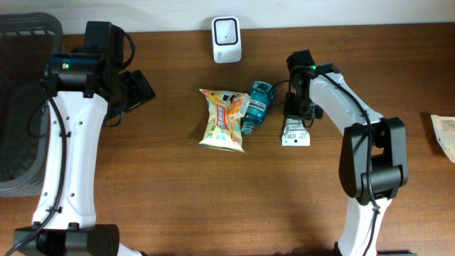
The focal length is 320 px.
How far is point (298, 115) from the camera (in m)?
0.855
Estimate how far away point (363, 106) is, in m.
0.568
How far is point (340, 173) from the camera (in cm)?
57.4
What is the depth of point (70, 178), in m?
0.413
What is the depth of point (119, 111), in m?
0.621
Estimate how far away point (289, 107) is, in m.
0.864
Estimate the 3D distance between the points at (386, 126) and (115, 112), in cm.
48.5
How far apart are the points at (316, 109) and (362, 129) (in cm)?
34.8
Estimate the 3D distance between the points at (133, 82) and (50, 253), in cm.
32.5
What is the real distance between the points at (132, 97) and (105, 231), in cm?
27.0
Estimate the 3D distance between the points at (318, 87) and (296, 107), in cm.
19.1
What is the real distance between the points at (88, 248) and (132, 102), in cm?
30.3
